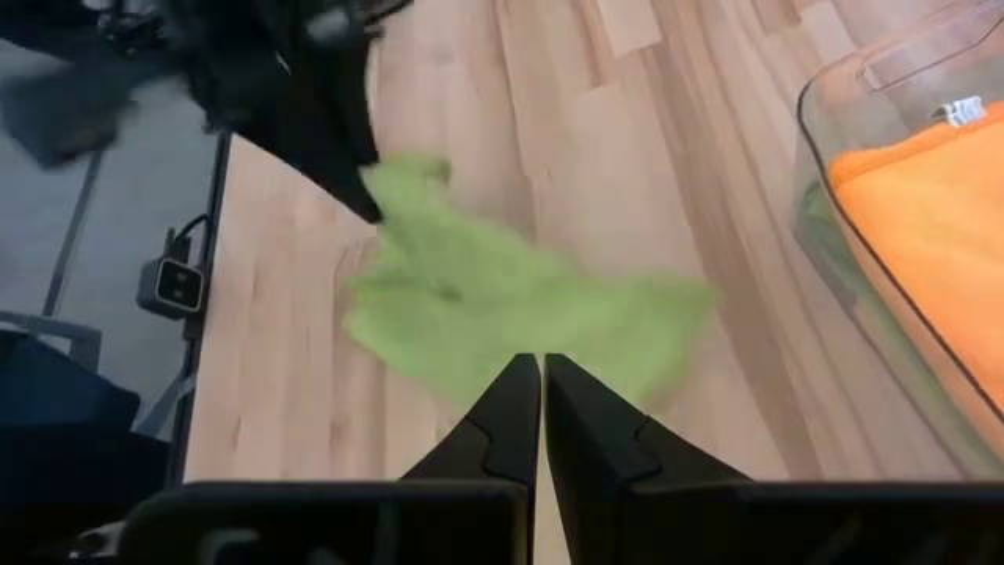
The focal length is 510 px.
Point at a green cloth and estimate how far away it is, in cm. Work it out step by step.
Pixel: (468, 298)
Edge pixels: (461, 404), (535, 248)
Size in pixels = sqrt((535 - 461)**2 + (404 - 248)**2) = 173 px
Physical size ~ 13.0 cm
Distance from the camera = focal length * physical size / size in pixels = 510 * 13.0 / 173 = 38.3 cm
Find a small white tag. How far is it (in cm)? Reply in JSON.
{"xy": [967, 110], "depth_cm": 27.7}
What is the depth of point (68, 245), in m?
2.086
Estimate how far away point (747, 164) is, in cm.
36.3
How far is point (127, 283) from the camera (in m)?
1.862
